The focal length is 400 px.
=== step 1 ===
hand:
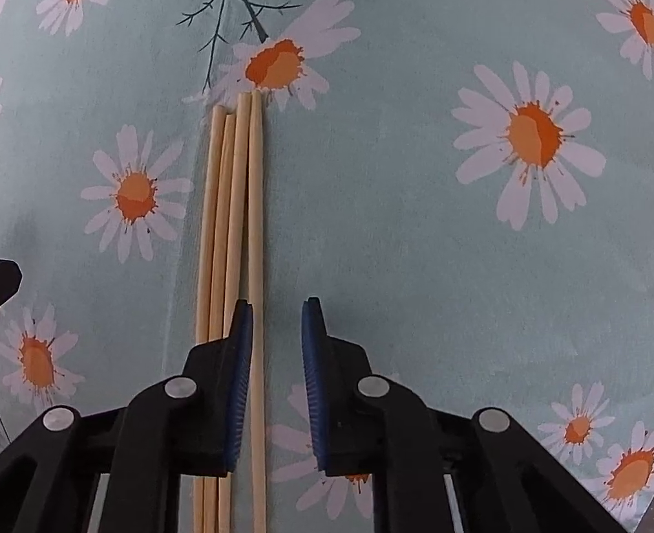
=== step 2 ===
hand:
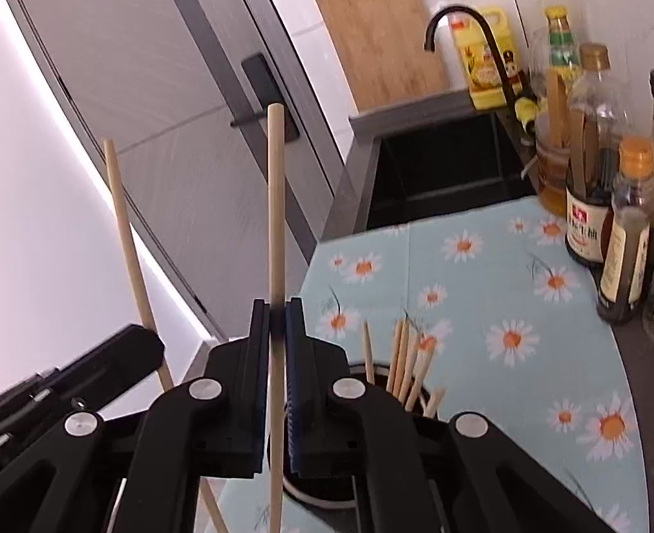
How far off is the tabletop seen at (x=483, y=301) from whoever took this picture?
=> Approximately 0.465 metres
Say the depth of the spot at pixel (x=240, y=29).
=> Approximately 0.928 metres
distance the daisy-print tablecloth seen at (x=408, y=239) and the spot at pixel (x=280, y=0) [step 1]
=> Approximately 0.105 metres
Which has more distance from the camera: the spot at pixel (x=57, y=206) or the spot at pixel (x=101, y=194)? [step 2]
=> The spot at pixel (x=101, y=194)
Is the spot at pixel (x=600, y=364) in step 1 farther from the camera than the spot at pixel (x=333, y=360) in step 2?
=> Yes
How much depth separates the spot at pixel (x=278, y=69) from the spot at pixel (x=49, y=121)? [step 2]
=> Approximately 0.177 metres
